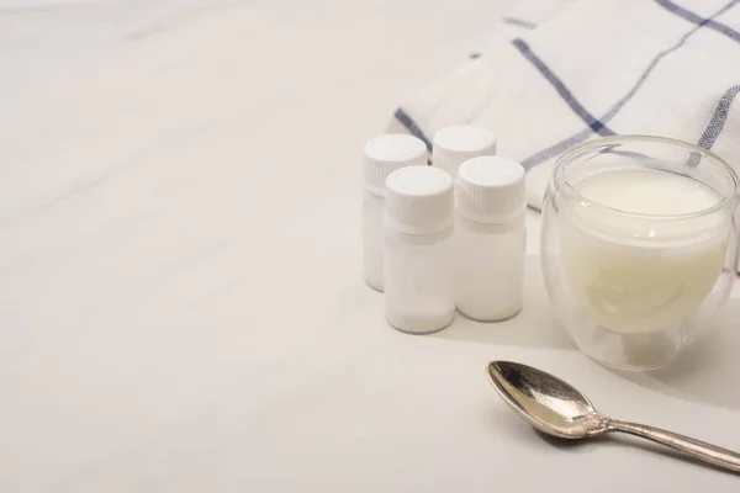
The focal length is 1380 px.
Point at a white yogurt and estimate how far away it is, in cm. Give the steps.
Pixel: (641, 248)
Edges: (563, 259), (728, 236)
Size in the image = √((728 − 563)² + (259 − 236)²) = 167 px
True size ≈ 6.6 cm
Depth = focal length × true size ÷ size in the image = 1380 × 6.6 ÷ 167 = 54.5 cm
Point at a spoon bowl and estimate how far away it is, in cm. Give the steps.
Pixel: (545, 401)
Edges: (489, 367), (601, 431)
Size in the image = √((601 − 489)² + (431 − 367)²) = 129 px
True size ≈ 5.0 cm
Depth = focal length × true size ÷ size in the image = 1380 × 5.0 ÷ 129 = 53.5 cm
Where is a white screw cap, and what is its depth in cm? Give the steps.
Pixel: (419, 200)
Edges: (386, 200), (453, 200)
Size in the image = 453 − 386 = 67 px
True size ≈ 2.7 cm
Depth = focal length × true size ÷ size in the image = 1380 × 2.7 ÷ 67 = 55.6 cm
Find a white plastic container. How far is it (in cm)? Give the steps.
Pixel: (419, 249)
Edges: (419, 167), (419, 333)
Size in the image = 333 − 167 = 166 px
True size ≈ 6.9 cm
Depth = focal length × true size ÷ size in the image = 1380 × 6.9 ÷ 166 = 57.4 cm
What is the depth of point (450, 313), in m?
0.593
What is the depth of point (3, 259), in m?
0.648
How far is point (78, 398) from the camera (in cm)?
55.8
